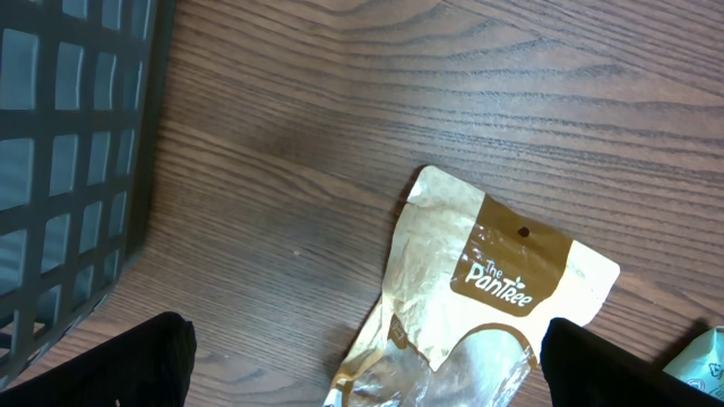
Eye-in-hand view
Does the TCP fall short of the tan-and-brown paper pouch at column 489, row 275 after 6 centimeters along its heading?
yes
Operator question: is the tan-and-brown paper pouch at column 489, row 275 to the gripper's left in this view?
no
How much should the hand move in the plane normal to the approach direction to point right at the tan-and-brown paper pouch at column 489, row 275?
7.8 centimeters right and 6.7 centimeters down
